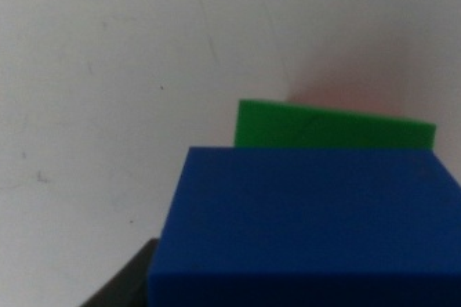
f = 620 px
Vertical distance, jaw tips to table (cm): 14.5
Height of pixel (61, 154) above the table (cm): 0.0
